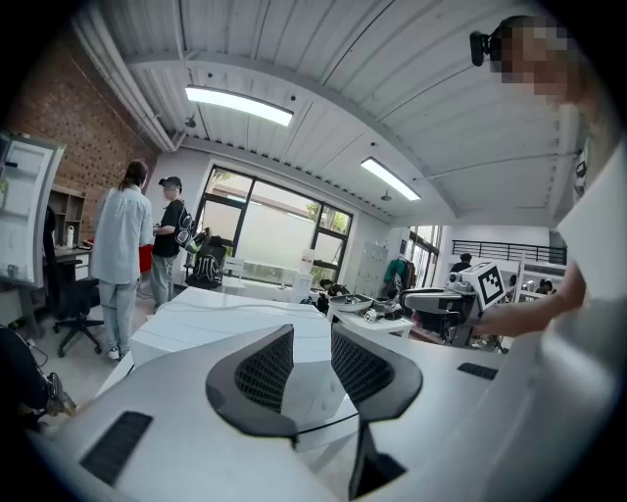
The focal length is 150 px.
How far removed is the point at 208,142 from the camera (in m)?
2.193

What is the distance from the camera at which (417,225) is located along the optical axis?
340.9cm

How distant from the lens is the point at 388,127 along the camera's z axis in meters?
1.399

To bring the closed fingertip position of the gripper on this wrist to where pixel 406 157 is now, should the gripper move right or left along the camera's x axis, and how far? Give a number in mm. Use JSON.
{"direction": "right", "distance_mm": 1226}

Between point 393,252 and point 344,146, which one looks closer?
point 344,146

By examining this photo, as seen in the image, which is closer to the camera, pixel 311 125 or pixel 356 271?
pixel 311 125

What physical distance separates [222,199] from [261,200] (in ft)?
2.772

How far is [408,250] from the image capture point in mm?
5101

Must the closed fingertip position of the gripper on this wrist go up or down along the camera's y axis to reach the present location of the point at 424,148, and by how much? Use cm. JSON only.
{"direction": "up", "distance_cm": 145.7}

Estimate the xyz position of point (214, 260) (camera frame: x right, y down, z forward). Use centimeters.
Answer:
(-165.7, 14.1, 217.5)

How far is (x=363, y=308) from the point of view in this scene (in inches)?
55.44

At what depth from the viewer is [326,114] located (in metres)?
1.439

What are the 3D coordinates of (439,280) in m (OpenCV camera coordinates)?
(5.673, 1.321, 5.457)

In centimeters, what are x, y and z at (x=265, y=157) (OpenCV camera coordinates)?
(-100.2, -197.1, 269.3)

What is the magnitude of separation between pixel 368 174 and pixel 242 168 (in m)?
2.572

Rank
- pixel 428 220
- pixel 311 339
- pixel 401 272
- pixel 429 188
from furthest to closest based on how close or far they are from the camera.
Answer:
pixel 401 272
pixel 428 220
pixel 429 188
pixel 311 339

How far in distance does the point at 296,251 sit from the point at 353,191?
6.664 feet

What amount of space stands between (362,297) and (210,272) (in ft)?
7.536

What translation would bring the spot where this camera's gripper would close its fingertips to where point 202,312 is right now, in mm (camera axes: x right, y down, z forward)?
(-315, 113, 223)

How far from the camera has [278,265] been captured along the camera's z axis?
343.2 cm

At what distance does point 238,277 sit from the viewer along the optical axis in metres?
3.117

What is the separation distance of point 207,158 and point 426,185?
169.75 inches

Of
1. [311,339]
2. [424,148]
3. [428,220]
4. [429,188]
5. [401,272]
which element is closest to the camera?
[311,339]

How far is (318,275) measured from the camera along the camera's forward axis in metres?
3.906

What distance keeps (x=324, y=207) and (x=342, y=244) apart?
113.7 cm

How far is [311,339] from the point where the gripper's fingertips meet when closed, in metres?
0.309

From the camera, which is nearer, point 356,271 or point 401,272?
point 356,271
